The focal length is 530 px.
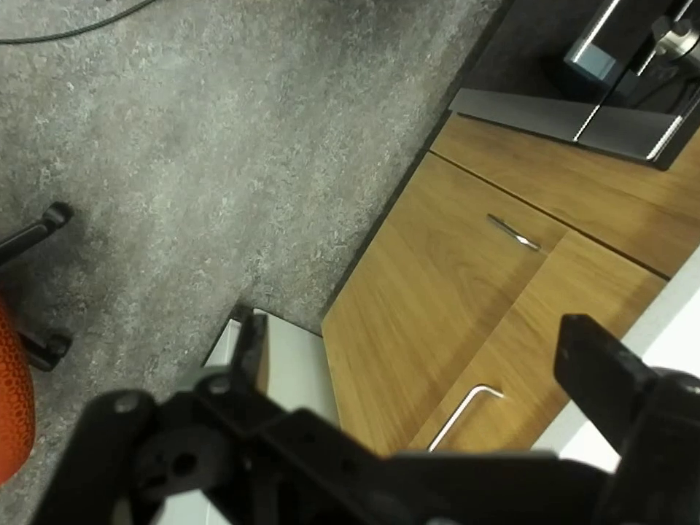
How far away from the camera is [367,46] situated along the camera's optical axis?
1151 mm

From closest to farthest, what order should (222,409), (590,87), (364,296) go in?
(222,409) < (590,87) < (364,296)

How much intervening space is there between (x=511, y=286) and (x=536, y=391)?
0.528 ft

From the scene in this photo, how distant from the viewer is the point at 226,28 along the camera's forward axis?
110.2 cm

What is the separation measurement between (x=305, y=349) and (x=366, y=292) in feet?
0.858

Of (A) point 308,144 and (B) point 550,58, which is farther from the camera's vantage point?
(A) point 308,144

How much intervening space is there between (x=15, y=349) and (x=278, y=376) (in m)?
0.468

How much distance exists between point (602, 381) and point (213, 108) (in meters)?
1.138

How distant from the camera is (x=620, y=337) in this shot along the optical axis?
0.464 metres

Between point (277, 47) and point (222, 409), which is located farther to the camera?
point (277, 47)

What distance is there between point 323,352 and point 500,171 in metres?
0.640

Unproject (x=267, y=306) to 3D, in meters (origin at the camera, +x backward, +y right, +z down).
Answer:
(-1.328, -0.209, 0.111)

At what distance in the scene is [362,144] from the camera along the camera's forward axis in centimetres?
122.1

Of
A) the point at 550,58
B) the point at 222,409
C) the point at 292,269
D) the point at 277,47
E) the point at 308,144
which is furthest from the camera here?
the point at 292,269

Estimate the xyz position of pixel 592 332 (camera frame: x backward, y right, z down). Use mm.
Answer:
(-148, 64, 19)

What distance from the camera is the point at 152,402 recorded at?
10.7 centimetres

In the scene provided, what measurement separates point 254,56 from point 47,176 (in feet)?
1.781

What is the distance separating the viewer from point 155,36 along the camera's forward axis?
1.090 metres

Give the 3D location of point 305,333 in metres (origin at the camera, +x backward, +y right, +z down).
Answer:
(-1.307, -0.111, 0.174)

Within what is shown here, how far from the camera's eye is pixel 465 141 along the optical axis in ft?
3.195

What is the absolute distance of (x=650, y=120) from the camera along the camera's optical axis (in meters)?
0.542

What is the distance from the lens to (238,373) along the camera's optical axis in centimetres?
12.1

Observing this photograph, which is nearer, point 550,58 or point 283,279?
point 550,58
